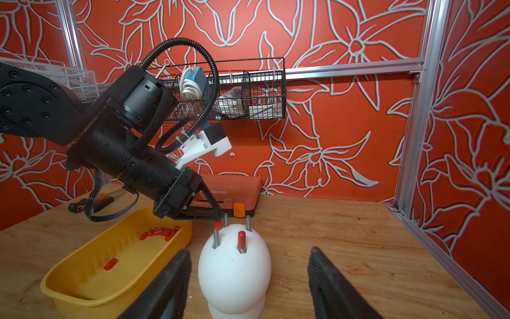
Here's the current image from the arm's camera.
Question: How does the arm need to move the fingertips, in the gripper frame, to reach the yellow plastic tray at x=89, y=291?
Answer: Left: 29.8 centimeters; down: 27.0 centimeters; forward: 12.5 centimeters

